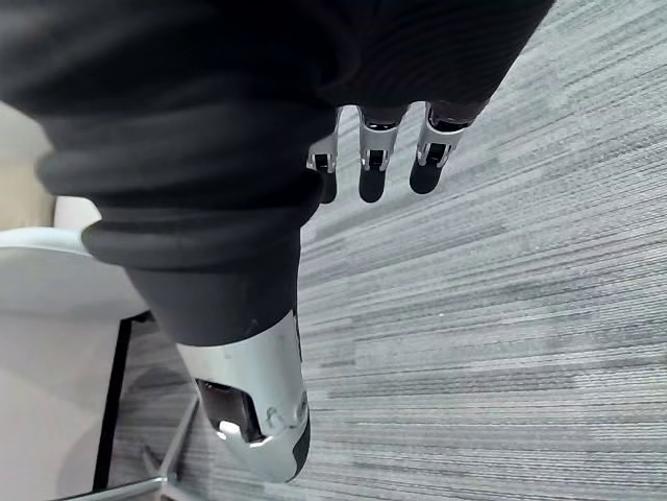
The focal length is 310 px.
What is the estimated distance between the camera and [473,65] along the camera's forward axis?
0.06 metres

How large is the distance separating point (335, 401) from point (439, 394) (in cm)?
22.7

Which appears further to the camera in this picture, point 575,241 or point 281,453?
point 575,241

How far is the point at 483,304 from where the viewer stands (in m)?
0.55

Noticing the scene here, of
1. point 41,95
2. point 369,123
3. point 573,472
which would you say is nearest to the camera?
point 41,95

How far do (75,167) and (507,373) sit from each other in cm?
59.6

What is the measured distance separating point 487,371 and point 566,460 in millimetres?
149

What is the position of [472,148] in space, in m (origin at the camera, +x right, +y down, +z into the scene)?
(0.291, -0.225, 0.621)

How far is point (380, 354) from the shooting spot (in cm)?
63.7

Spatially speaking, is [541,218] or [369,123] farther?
[541,218]

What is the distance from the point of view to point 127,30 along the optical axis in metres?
0.03

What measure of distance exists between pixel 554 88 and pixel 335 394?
2.374 ft

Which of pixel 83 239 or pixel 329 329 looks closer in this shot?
pixel 83 239

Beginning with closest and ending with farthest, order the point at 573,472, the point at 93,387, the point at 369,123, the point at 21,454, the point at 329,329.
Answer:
the point at 369,123
the point at 573,472
the point at 329,329
the point at 21,454
the point at 93,387

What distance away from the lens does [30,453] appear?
1.00 metres

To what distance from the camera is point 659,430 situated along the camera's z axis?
1.275ft

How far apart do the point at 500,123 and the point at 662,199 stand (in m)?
0.28

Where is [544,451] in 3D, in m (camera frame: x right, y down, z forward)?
(0.320, 0.277, 0.454)

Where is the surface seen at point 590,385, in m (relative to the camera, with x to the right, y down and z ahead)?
(0.377, 0.176, 0.442)

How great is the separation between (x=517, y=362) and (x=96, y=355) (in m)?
1.47

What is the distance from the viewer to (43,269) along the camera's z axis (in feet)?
1.97

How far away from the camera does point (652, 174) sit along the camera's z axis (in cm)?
45.0

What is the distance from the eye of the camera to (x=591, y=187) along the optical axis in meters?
0.49
